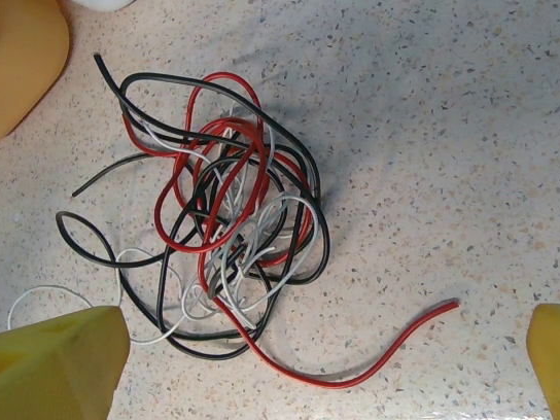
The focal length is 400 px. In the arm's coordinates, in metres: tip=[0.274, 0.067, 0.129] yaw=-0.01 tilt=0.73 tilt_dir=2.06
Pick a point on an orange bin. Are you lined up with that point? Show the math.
Orange bin: pixel (29, 36)
Spot straight below the gripper: (419, 281)
Gap right in the picture ~ -0.262 m
Gap up in the picture ~ 0.169 m
Picture right, in the arm's axes = (cos(yaw), sin(yaw)) = (cos(-0.01), sin(-0.01)) = (1.000, -0.010)
Picture up, in the arm's axes = (-sin(yaw), cos(yaw)) = (0.010, 1.000)
Move = gap right * picture right + gap up * picture up = -0.262 * (1.000, -0.010) + 0.169 * (0.010, 1.000) = (-0.260, 0.172) m
Goal = tip + move = (0.274, 0.067) + (-0.260, 0.172) = (0.014, 0.239) m
Length of the move = sqrt((-0.260)**2 + 0.172**2) = 0.312 m
Lined up (within 0.02 m)? 0.312 >= 0.02, so no
